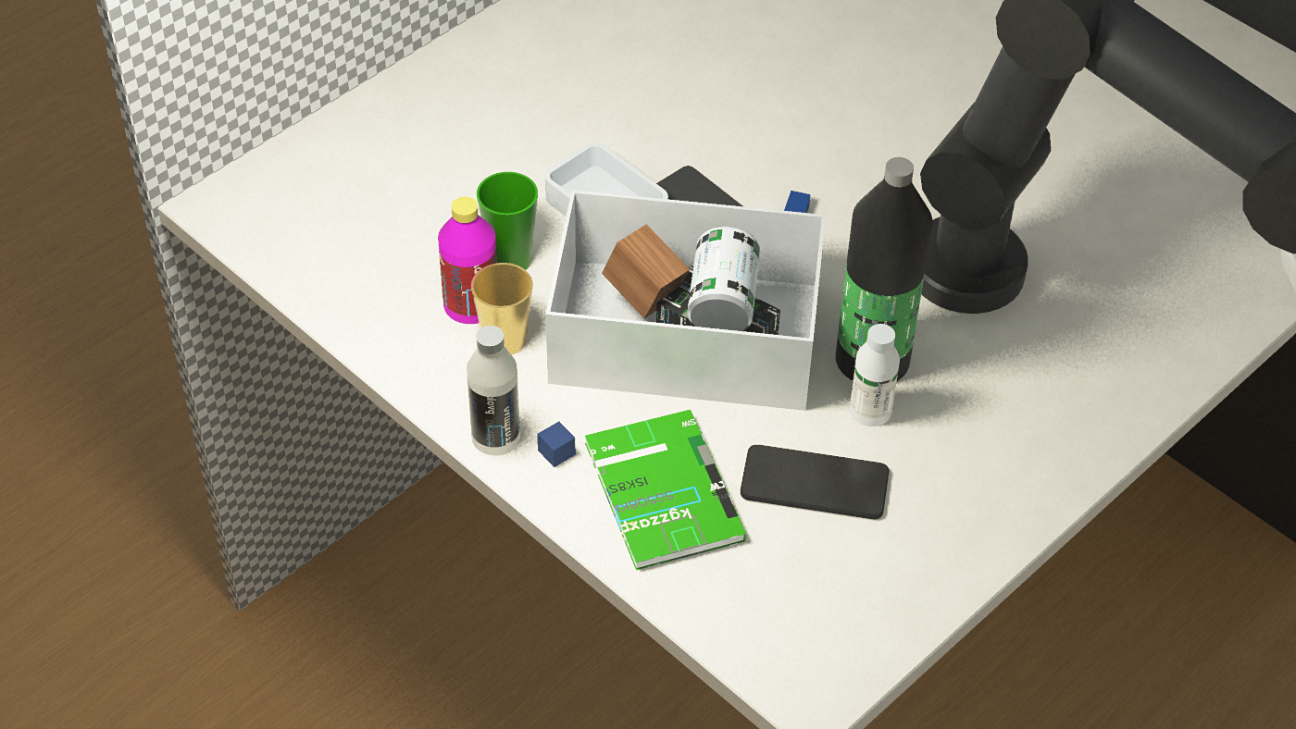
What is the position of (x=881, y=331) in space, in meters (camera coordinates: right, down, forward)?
(0.259, -0.036, 2.416)

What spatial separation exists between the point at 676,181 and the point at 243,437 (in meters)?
0.791

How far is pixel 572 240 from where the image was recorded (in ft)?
8.523

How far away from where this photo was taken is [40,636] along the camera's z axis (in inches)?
131.06

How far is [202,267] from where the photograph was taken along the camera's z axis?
9.317 ft

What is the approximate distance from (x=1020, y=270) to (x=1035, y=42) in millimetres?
403

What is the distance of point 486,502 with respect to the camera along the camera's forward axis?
11.513ft

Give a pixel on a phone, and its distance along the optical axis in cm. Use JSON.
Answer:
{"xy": [815, 481], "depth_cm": 243.3}

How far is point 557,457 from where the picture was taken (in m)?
2.443

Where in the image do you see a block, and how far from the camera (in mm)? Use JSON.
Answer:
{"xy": [556, 444], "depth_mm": 2434}

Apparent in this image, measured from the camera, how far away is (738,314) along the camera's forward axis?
2456 millimetres

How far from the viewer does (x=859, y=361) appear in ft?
7.994

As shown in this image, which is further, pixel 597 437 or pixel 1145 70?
pixel 597 437

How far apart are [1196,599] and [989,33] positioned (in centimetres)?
101.2

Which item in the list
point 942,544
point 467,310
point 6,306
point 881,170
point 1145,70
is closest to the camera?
point 1145,70

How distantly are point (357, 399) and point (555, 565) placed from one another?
0.422m

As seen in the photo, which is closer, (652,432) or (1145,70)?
(1145,70)

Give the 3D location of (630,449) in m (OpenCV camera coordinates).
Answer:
(-0.019, 0.095, 2.452)

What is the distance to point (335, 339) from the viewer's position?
2573 mm
